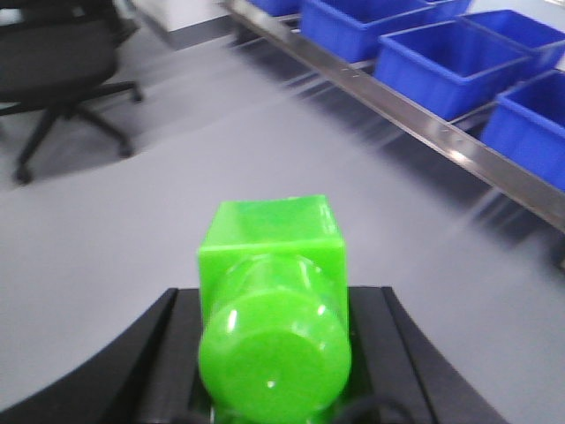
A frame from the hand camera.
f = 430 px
Point to the bright green block, then give the depth in meters.
(268,257), 0.1 m

delta depth pixel (201,71) vs pixel (41,77)? [meters] A rough figure will do.
0.8

Estimate how far from the lens pixel (563,273) is. [meters] A rough figure will do.
1.3

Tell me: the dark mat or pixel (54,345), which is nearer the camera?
not in the image

